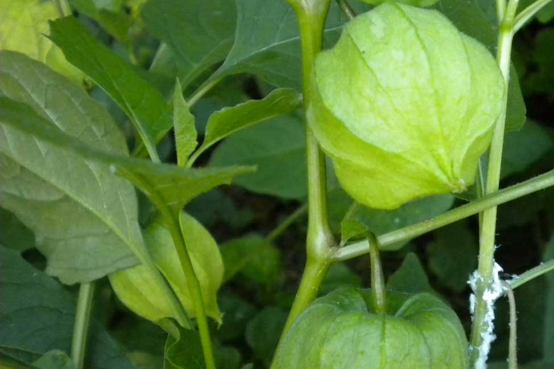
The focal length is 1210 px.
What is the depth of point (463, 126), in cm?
23.0
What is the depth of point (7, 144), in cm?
28.0
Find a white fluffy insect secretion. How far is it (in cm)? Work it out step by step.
Location: (490, 309)
Edges: (483, 368), (493, 262)
Span in pixels = sqrt((493 - 483)^2 + (368 - 262)^2) = 106 px
Real span ≈ 2.3 cm
Distance = focal length * real span / span in pixels = 1210 * 2.3 / 106 = 26.3 cm
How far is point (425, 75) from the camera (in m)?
0.226
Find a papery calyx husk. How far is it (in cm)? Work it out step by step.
Location: (405, 104)
Edges: (385, 208), (424, 9)
Span in pixels = sqrt((424 - 385)^2 + (208 - 9)^2) = 203 px
Real span ≈ 3.8 cm
Distance = focal length * real span / span in pixels = 1210 * 3.8 / 203 = 22.7 cm
